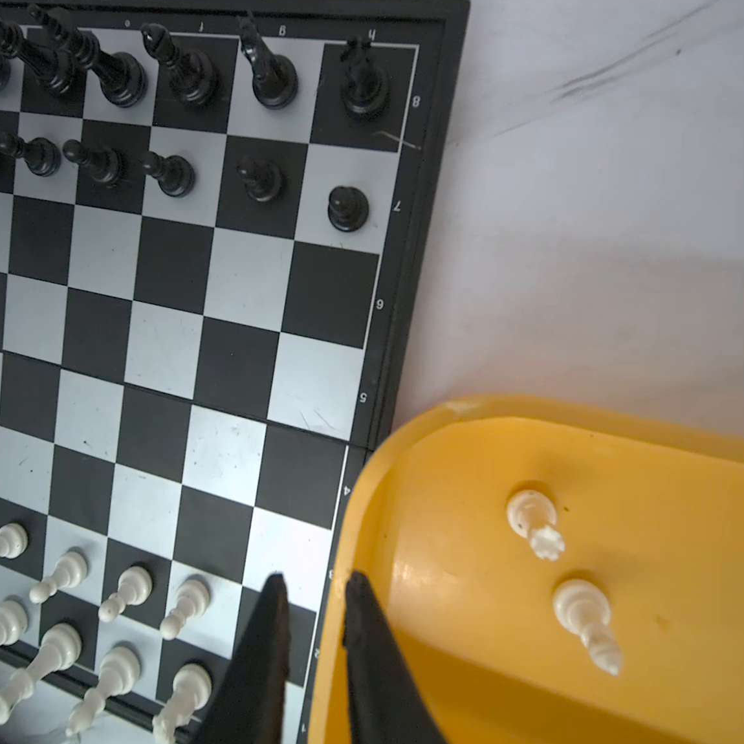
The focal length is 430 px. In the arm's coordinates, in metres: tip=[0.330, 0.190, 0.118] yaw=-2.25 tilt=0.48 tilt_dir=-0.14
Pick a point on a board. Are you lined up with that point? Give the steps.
Board: at (171, 358)
Spot straight below the gripper: (341, 517)
Gap right in the image ≈ -0.087 m
Gap up in the image ≈ 0.041 m
Image right, in the arm's axes = (cos(yaw), sin(yaw)) = (cos(-2.25), sin(-2.25)) = (-0.628, -0.778)
Image up, in the arm's axes = (-sin(yaw), cos(yaw)) = (0.778, -0.628)
Move = gap right * image right + gap up * image up = -0.087 * (-0.628, -0.778) + 0.041 * (0.778, -0.628) = (0.087, 0.042) m
Target = tip + move = (0.330, 0.190) + (0.087, 0.042) = (0.417, 0.232) m
Distance to move = sqrt(0.087^2 + 0.042^2) = 0.097 m
Lined up (within 0.02 m)? 0.097 >= 0.02, so no
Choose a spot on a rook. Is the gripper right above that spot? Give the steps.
Rook: at (533, 523)
Spot straight below the gripper: (341, 517)
Gap right in the image ≈ 0.065 m
Gap up in the image ≈ -0.015 m
Image right, in the arm's axes = (cos(yaw), sin(yaw)) = (cos(-2.25), sin(-2.25)) = (-0.628, -0.778)
Image up, in the arm's axes = (-sin(yaw), cos(yaw)) = (0.778, -0.628)
Move = gap right * image right + gap up * image up = 0.065 * (-0.628, -0.778) + (-0.015) * (0.778, -0.628) = (-0.052, -0.041) m
Target = tip + move = (0.330, 0.190) + (-0.052, -0.041) = (0.278, 0.149) m
Distance to move = sqrt((-0.052)^2 + (-0.041)^2) = 0.066 m
Lined up (within 0.02 m)? 0.066 >= 0.02, so no
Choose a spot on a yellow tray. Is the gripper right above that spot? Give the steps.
Yellow tray: at (715, 688)
Spot straight below the gripper: (341, 517)
Gap right in the image ≈ 0.135 m
Gap up in the image ≈ -0.076 m
Image right, in the arm's axes = (cos(yaw), sin(yaw)) = (cos(-2.25), sin(-2.25)) = (-0.628, -0.778)
Image up, in the arm's axes = (-sin(yaw), cos(yaw)) = (0.778, -0.628)
Move = gap right * image right + gap up * image up = 0.135 * (-0.628, -0.778) + (-0.076) * (0.778, -0.628) = (-0.144, -0.057) m
Target = tip + move = (0.330, 0.190) + (-0.144, -0.057) = (0.186, 0.133) m
Distance to move = sqrt((-0.144)^2 + (-0.057)^2) = 0.155 m
Lined up (within 0.02 m)? 0.155 >= 0.02, so no
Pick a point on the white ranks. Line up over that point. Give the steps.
White ranks: at (64, 573)
Spot straight below the gripper: (341, 517)
Gap right in the image ≈ -0.142 m
Gap up in the image ≈ -0.057 m
Image right, in the arm's axes = (cos(yaw), sin(yaw)) = (cos(-2.25), sin(-2.25)) = (-0.628, -0.778)
Image up, in the arm's axes = (-sin(yaw), cos(yaw)) = (0.778, -0.628)
Move = gap right * image right + gap up * image up = -0.142 * (-0.628, -0.778) + (-0.057) * (0.778, -0.628) = (0.045, 0.146) m
Target = tip + move = (0.330, 0.190) + (0.045, 0.146) = (0.375, 0.336) m
Distance to move = sqrt(0.045^2 + 0.146^2) = 0.153 m
Lined up before the move (within 0.02 m)? 0.153 >= 0.02, so no
